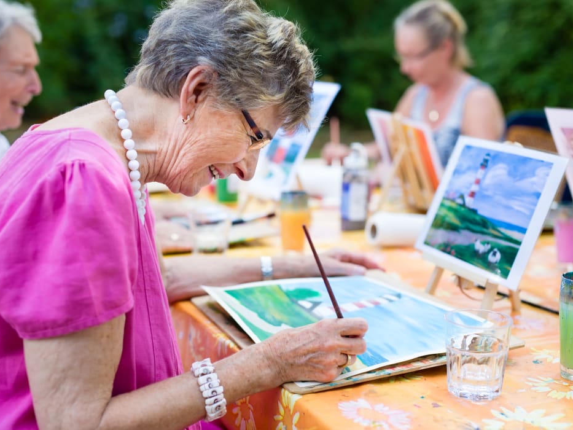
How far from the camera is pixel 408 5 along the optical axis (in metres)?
10.2

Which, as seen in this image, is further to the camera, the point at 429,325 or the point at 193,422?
the point at 429,325

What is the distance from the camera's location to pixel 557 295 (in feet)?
5.27

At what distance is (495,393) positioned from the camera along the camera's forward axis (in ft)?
3.44

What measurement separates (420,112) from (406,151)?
4.25ft

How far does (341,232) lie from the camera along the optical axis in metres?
2.31

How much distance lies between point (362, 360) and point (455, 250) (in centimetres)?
50

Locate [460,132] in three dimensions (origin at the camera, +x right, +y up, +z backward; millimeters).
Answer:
(925, 436, -3345)

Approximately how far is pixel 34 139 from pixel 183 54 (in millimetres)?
295

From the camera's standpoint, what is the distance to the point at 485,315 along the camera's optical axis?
1.17 metres

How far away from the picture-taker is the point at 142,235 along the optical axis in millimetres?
1106

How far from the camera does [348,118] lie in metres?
10.2

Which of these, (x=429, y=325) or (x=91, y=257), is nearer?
(x=91, y=257)

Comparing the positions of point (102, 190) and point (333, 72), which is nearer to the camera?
point (102, 190)

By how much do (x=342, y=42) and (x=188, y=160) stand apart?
950cm

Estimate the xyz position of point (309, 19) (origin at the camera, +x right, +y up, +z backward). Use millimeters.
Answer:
(372, 3202, -10296)

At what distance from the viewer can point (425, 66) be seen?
347cm

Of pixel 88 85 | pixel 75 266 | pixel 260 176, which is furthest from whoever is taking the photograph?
pixel 88 85

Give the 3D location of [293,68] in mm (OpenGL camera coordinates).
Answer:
(14, 280, -1200)

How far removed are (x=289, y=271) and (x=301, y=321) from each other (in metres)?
0.34

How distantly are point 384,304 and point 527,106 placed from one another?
6404 mm

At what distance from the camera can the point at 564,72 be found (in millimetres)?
6669

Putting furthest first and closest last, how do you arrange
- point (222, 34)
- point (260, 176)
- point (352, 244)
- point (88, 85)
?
point (88, 85)
point (260, 176)
point (352, 244)
point (222, 34)
